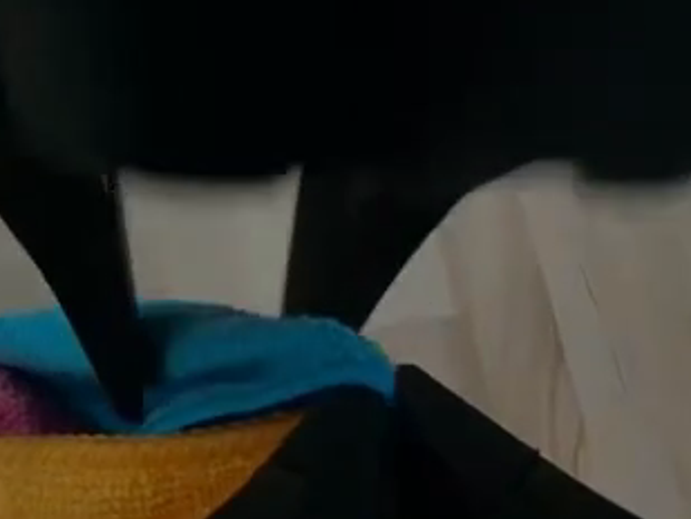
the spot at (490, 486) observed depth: 7 centimeters
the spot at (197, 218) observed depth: 26 centimeters
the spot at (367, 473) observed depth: 7 centimeters
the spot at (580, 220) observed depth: 34 centimeters
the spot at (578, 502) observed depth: 7 centimeters
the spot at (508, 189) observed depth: 33 centimeters
